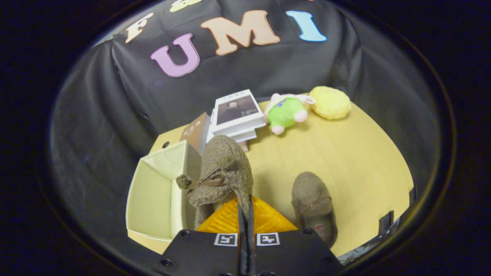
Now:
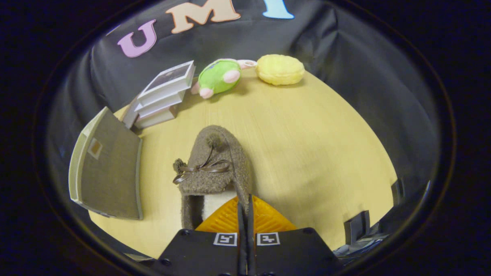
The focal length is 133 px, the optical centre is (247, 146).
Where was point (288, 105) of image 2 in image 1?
[343, 139]
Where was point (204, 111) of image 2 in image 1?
[277, 146]
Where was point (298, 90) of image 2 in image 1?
[346, 123]
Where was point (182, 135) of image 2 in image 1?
[262, 167]
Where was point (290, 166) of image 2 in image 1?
[350, 189]
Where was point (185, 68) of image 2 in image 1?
[249, 101]
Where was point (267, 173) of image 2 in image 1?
[336, 195]
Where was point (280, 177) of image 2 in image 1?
[345, 198]
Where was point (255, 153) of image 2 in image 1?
[327, 181]
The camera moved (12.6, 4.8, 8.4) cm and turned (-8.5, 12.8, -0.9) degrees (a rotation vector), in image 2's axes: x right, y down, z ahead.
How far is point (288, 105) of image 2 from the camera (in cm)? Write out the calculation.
Same point in image 1: (343, 139)
Lens distortion: too large to triangulate
Estimated depth ~ 33.6 cm
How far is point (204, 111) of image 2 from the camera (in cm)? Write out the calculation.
Same point in image 1: (277, 146)
Lens distortion: too large to triangulate
Estimated depth ~ 35.5 cm
